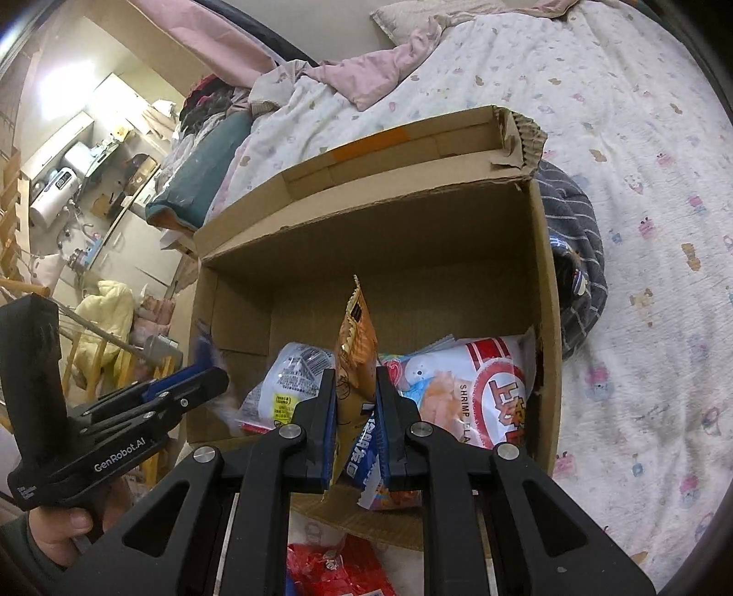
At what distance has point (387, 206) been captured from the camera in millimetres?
149

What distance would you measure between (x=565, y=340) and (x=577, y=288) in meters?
0.04

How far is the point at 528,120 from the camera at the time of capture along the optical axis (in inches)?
4.22

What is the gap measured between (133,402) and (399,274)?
9.54 inches

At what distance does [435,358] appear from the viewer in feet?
0.52

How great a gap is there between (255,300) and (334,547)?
0.27 m

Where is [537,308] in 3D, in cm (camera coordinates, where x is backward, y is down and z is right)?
(-14.0, 0.2, 10.7)

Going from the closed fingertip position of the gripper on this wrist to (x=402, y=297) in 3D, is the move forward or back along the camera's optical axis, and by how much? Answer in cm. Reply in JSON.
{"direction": "forward", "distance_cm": 11.1}

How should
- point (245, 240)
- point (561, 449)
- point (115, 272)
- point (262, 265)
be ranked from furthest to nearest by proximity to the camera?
point (115, 272) > point (262, 265) > point (245, 240) > point (561, 449)

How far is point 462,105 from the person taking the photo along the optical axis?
0.35 metres

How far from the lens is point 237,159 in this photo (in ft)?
1.55

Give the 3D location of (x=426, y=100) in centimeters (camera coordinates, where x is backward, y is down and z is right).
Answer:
(-39.1, -36.2, 12.7)

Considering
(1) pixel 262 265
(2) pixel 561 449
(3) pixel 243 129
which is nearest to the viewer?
(2) pixel 561 449

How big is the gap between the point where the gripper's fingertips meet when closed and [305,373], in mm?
92

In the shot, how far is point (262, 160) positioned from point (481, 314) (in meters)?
0.50

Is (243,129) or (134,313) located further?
(134,313)

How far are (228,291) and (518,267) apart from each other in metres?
0.27

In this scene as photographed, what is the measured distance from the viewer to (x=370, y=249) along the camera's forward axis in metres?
0.21

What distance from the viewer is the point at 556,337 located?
0.302 feet

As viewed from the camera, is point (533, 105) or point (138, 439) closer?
point (138, 439)

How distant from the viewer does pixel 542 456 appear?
0.09 metres

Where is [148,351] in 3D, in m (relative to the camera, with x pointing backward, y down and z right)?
(-1.283, 0.264, -1.175)

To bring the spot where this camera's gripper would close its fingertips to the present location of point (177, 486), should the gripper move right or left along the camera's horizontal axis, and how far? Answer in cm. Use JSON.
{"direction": "left", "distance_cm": 4.6}

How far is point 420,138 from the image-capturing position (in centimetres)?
26.4

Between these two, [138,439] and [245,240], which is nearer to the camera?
[138,439]

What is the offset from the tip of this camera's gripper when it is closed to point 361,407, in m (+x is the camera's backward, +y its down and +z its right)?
(0.027, 0.002, 0.001)

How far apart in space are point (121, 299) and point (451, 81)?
231.5 cm
